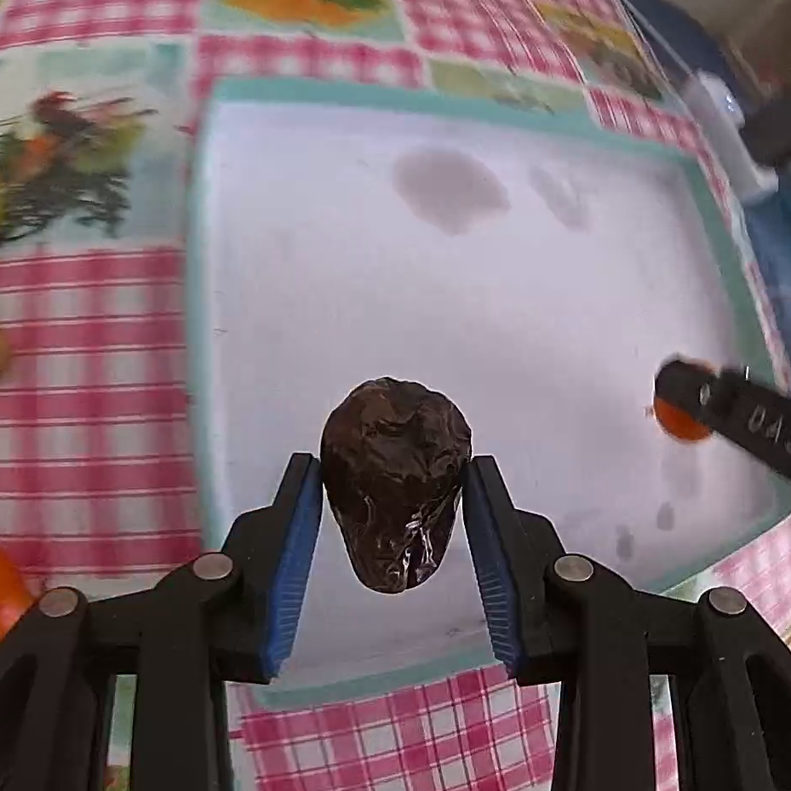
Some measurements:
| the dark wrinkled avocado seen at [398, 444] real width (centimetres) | 3.1 |
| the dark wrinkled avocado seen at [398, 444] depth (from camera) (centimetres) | 11.0 |
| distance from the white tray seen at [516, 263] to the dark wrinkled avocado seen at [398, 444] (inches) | 5.8 |
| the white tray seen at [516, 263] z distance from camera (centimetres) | 23.4 |
